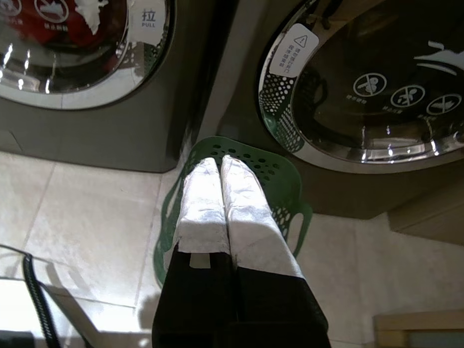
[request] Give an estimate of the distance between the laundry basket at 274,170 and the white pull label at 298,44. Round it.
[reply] 37cm
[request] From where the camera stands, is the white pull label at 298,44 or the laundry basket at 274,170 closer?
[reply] The white pull label
